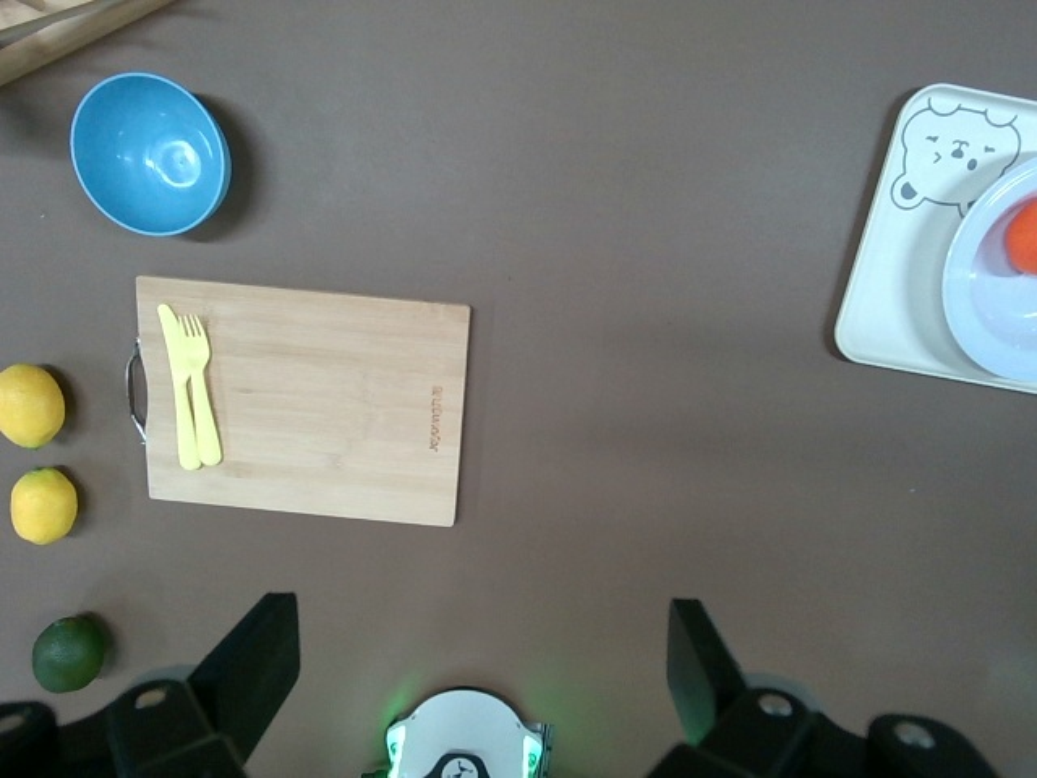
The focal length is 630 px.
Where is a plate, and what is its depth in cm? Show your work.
Pixel: (989, 299)
Opposite edges: (990, 190), (990, 370)
Apparent size = 370 − 190 = 180 px
Physical size ≈ 17.9 cm
Depth = focal length × physical size ÷ apparent size = 630 × 17.9 ÷ 180 = 62.6 cm
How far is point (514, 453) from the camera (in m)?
0.673
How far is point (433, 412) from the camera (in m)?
0.650
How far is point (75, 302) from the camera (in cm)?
63.2
